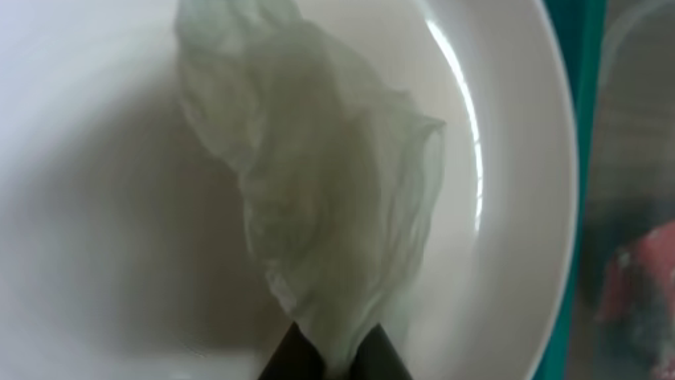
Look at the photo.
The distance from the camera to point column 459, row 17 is 0.09 meters.
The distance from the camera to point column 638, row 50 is 0.12 meters.
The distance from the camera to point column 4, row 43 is 0.09 meters.
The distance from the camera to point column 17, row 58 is 0.09 meters.
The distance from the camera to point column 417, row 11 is 0.10 meters.
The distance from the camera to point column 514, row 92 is 0.10 meters.
